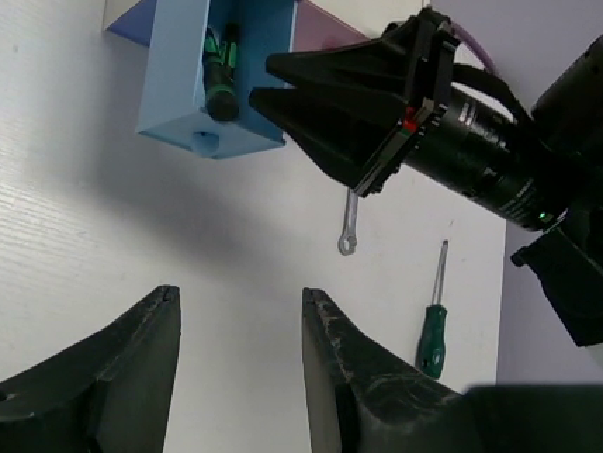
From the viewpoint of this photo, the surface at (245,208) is 0.539 metres away.
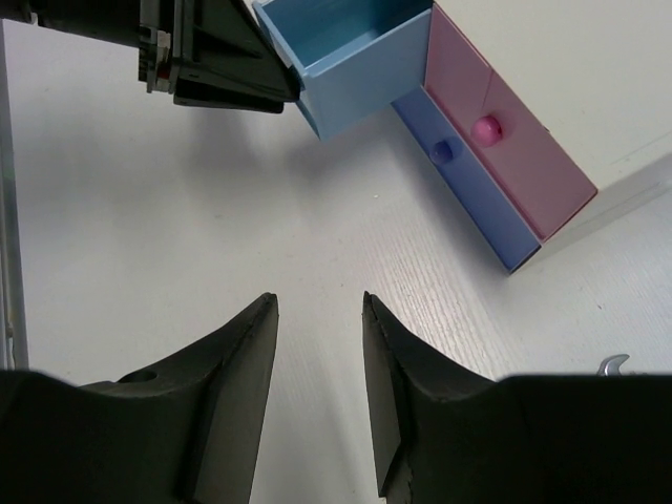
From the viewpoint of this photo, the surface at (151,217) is 0.403 metres away.
